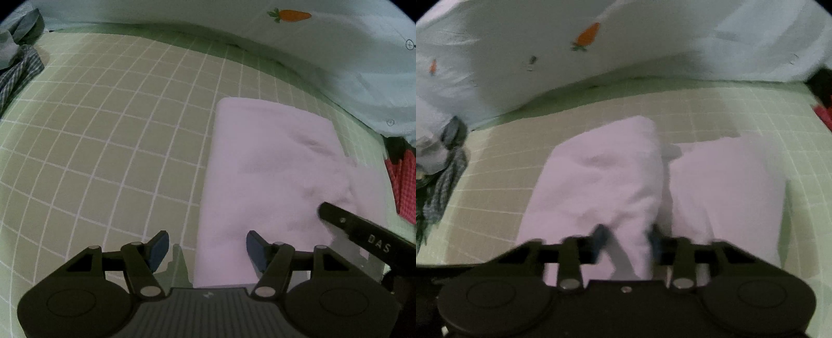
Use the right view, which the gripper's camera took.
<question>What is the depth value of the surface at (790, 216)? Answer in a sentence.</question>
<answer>I'd say 16.1 cm.</answer>
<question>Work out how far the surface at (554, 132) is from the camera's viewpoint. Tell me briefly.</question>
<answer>34.2 cm from the camera.</answer>
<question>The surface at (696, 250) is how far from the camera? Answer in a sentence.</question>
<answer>Its depth is about 8.0 cm.</answer>
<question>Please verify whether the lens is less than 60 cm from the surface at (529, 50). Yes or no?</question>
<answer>Yes</answer>
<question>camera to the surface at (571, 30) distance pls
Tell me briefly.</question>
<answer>23.9 cm.</answer>
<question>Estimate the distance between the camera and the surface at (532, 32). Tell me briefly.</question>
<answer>Maybe 23.0 cm.</answer>
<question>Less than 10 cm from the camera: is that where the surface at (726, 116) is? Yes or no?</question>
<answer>No</answer>
